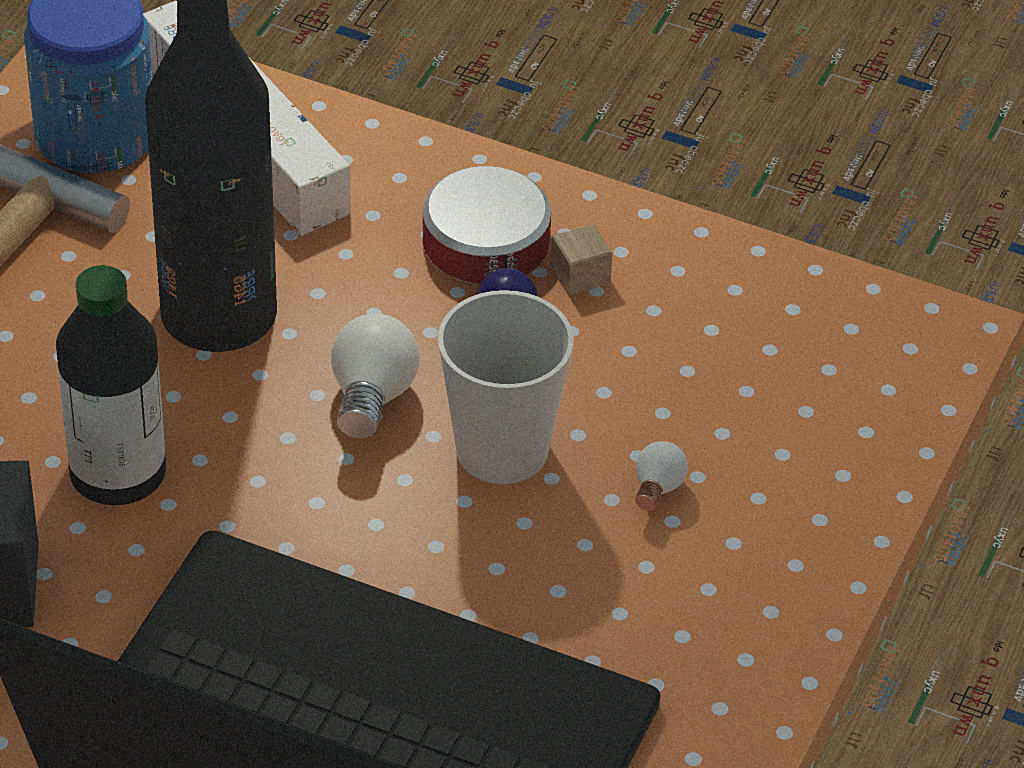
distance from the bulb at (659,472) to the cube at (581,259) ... 0.2 m
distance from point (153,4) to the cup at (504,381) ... 1.4 m
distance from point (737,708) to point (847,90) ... 1.5 m
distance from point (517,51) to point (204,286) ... 1.3 m
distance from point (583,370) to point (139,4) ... 0.4 m
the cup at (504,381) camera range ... 2.2 m
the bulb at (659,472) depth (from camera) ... 2.1 m
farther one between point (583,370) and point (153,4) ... point (153,4)
